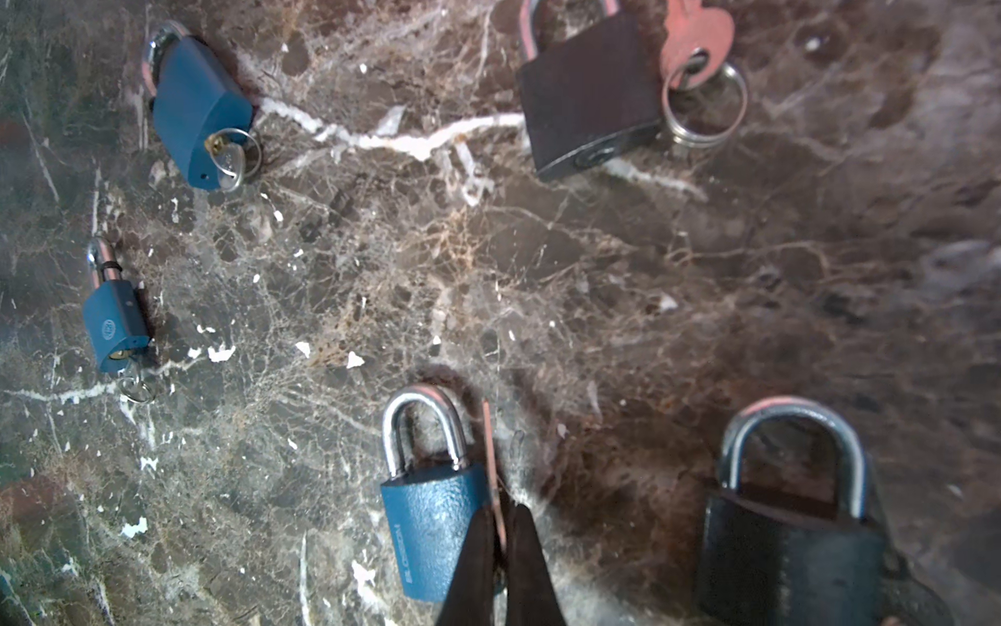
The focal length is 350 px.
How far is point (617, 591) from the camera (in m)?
0.100
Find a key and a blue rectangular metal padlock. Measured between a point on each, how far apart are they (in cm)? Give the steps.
Key: pixel (700, 29), depth ~ 8.4 cm
Blue rectangular metal padlock: pixel (199, 105), depth ~ 14.5 cm
Offset in the image plane ~ 17.2 cm
Depth offset = 14.5 - 8.4 = 6.1 cm
Total distance = sqrt(offset in the image plane**2 + depth offset**2) = sqrt(17.2**2 + 6.1**2) = 18.2 cm
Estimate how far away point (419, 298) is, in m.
0.124
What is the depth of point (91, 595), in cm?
23.5
